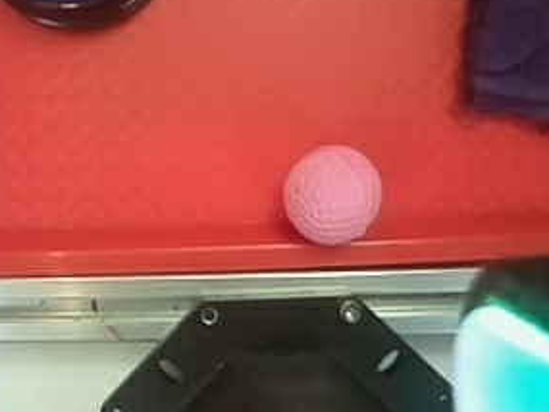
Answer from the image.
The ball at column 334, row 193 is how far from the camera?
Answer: roughly 10.2in
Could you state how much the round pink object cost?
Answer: The price of the round pink object cannot be determined from the photo.
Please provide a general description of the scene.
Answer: A pink, dimpled ball rests on a red textured surface, near a raised edge that borders a metallic strip. A dark folded cloth lies at the upper right, and part of a dark, glossy object is visible at the upper left. A black bracket-like component and a blurry object with a bright cyan area occupy the lower part of the view.
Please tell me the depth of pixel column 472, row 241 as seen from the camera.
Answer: roughly 11.4in
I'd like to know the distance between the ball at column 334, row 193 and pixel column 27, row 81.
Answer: roughly 5.8in
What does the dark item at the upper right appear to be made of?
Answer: Woven fabric.
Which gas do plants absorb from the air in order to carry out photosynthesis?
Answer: Plants absorb carbon dioxide from the air for photosynthesis.
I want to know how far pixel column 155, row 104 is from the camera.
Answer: roughly 11.3in
